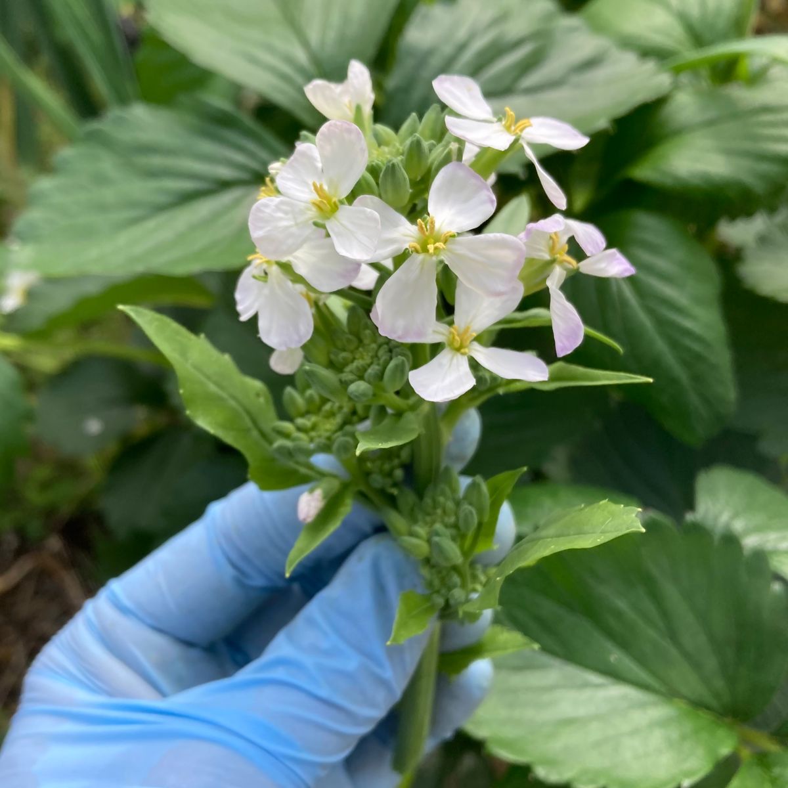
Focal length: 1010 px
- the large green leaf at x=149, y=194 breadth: 0.047 meters
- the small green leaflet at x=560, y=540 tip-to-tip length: 0.029 meters
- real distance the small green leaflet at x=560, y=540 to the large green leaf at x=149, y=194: 0.171 meters
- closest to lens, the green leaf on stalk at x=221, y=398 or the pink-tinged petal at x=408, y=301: the pink-tinged petal
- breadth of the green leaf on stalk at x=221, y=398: 0.012 meters
